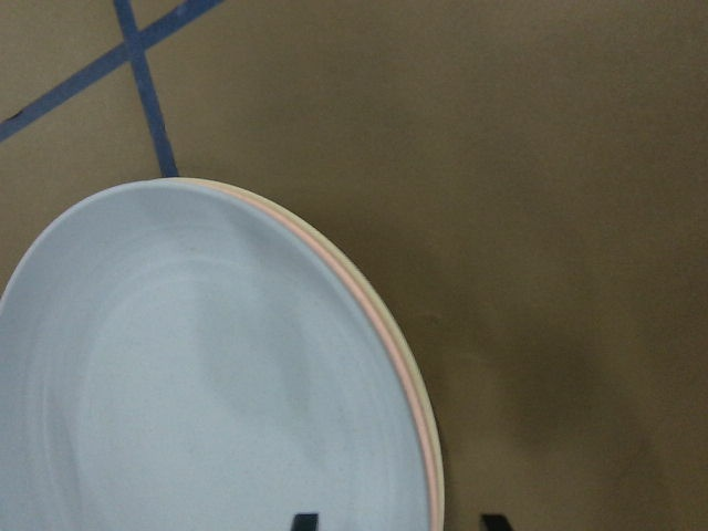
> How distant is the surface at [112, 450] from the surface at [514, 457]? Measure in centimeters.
19.0 centimeters
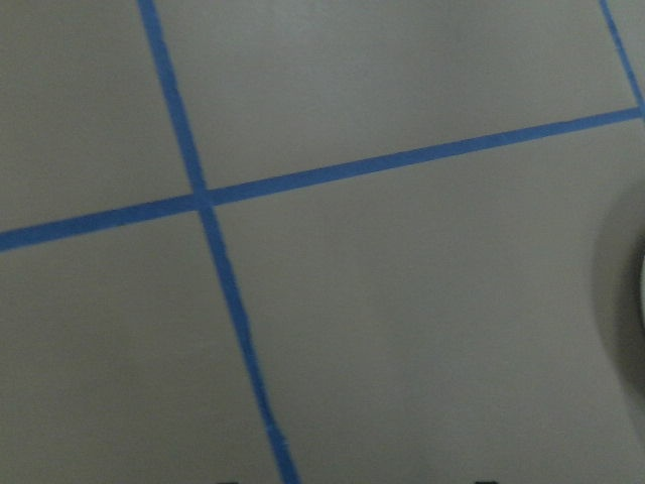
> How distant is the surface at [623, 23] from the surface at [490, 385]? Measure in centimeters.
35.6 centimeters
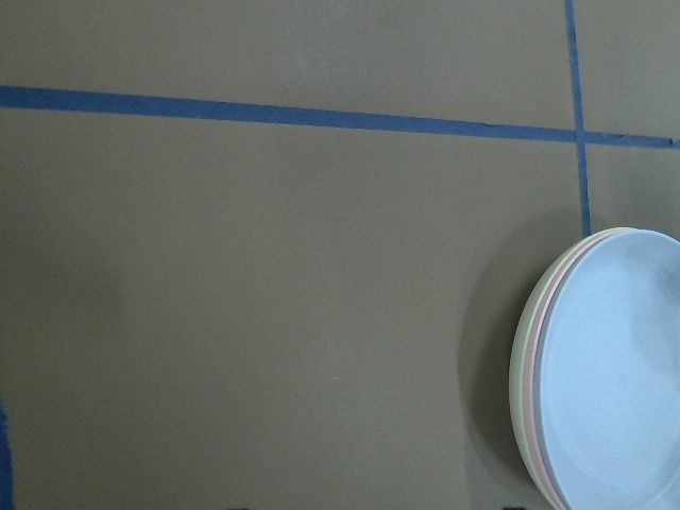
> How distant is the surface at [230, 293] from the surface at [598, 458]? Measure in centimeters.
29.9 centimeters
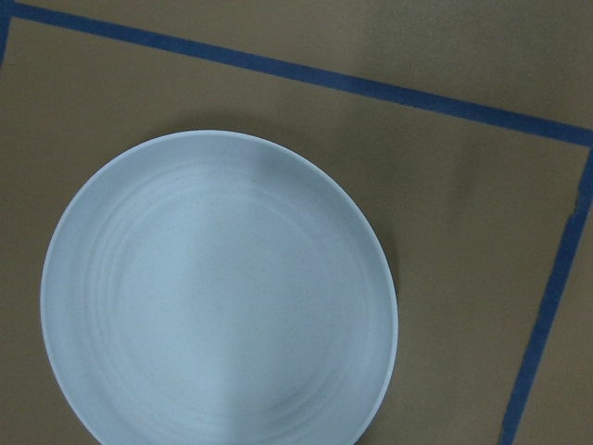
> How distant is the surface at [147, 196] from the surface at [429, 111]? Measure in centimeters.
18.3 centimeters
